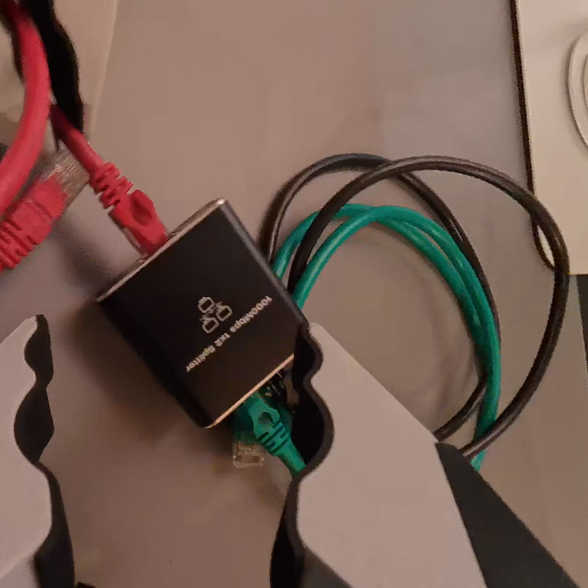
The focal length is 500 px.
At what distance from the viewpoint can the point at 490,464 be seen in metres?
0.301

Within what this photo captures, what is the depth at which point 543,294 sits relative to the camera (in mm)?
355

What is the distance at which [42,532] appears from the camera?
6.1cm

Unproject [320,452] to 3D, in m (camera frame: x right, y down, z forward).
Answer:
(0.004, 0.029, 0.092)

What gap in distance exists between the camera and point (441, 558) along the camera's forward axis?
0.235 ft

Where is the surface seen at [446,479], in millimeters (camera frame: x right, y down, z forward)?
(24, 31, 87)

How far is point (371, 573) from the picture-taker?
0.220 feet

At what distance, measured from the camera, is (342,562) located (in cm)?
6.8

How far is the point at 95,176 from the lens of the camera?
0.490ft

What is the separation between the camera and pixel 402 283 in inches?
10.83

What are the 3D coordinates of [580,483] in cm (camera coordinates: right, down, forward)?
(17.4, 12.4, 35.5)

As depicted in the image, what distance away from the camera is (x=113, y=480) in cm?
16.3
